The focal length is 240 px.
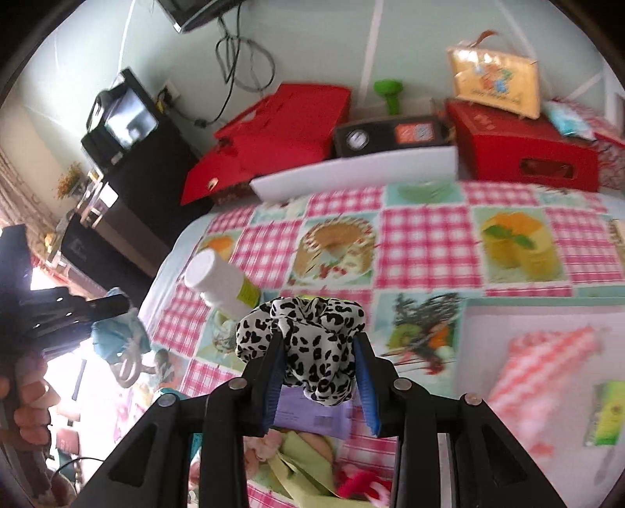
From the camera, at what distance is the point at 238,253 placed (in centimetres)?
39.3

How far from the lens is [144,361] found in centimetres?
33.3

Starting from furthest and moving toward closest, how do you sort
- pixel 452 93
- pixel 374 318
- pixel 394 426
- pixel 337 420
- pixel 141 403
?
pixel 452 93 > pixel 141 403 > pixel 374 318 > pixel 337 420 > pixel 394 426

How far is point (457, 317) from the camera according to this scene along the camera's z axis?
0.205 metres

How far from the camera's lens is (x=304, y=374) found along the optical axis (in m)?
0.109

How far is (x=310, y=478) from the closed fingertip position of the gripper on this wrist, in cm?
11.6

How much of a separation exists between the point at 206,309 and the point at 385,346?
27.6 cm

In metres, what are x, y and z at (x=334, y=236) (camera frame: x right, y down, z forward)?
(0.025, -0.054, 0.328)

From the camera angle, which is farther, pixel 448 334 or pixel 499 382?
pixel 448 334

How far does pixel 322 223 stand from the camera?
0.350m

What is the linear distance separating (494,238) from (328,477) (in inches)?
11.76

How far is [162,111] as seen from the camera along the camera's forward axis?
0.526 meters

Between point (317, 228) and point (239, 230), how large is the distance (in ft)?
0.550

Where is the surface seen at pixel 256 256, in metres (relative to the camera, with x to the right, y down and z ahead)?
(-0.097, -0.031, 0.372)

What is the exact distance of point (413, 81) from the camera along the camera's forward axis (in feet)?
1.380

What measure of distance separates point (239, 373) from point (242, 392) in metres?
0.219

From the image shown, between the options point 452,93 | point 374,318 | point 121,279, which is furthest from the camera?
point 121,279

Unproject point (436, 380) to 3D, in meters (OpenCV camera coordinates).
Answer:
(0.107, 0.093, 0.182)

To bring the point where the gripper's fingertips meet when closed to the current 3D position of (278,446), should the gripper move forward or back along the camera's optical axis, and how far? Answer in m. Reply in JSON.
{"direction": "forward", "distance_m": 0.041}

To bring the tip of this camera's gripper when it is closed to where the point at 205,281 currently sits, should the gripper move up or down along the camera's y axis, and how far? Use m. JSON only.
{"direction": "up", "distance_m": 0.030}

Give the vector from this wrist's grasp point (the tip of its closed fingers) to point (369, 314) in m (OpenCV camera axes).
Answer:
(0.054, 0.004, 0.117)

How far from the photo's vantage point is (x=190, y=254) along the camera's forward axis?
0.457m

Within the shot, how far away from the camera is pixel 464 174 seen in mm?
400

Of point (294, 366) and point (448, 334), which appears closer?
point (294, 366)

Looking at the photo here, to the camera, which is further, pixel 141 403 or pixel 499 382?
pixel 141 403

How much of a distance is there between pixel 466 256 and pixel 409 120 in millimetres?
235

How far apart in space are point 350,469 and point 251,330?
5.65 inches
